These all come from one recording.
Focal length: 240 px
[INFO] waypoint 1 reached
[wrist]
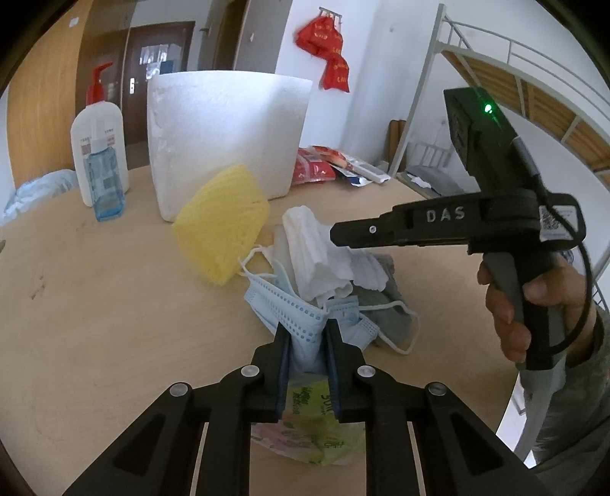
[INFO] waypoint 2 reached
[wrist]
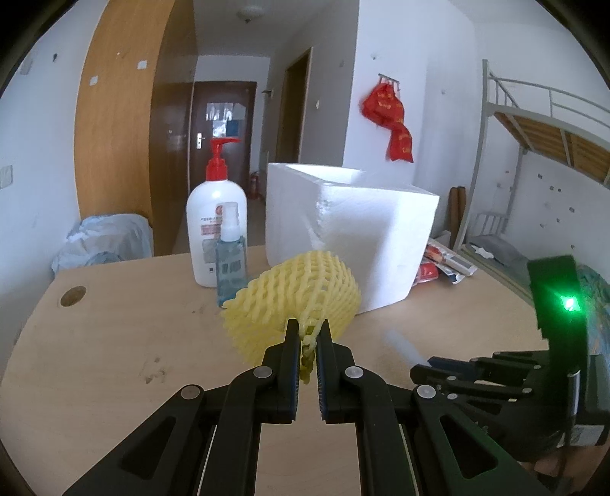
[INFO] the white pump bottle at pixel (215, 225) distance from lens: 266 millimetres
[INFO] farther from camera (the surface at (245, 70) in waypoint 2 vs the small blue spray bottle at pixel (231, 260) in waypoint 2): The surface at (245, 70) in waypoint 2
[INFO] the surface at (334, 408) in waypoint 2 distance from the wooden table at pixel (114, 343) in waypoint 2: 261 millimetres
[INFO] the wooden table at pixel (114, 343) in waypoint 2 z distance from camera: 189 millimetres
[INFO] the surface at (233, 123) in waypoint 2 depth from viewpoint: 3086 millimetres
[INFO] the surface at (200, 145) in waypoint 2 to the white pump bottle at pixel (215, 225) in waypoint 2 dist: 3684 millimetres
